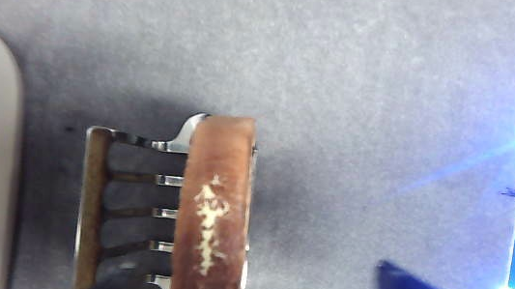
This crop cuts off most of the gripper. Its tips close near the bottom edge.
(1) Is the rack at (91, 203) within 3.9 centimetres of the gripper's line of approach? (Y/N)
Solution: N
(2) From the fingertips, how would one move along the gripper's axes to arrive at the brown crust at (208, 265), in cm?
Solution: left: 1.2 centimetres, up: 1.6 centimetres, back: 2.1 centimetres
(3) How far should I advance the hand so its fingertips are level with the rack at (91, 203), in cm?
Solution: 9.8 centimetres
